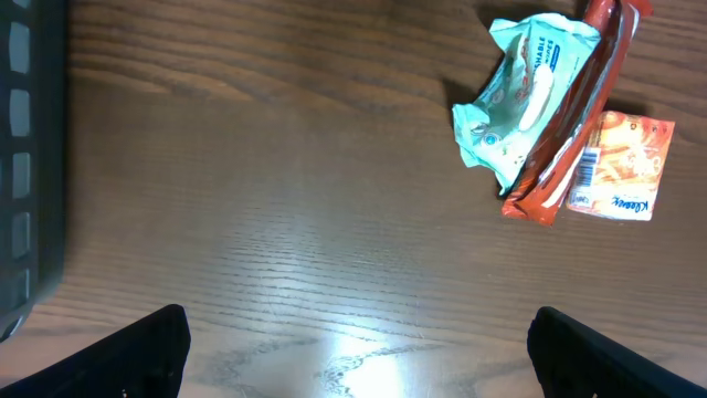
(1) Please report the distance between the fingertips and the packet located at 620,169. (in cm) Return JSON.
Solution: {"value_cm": 25.0}
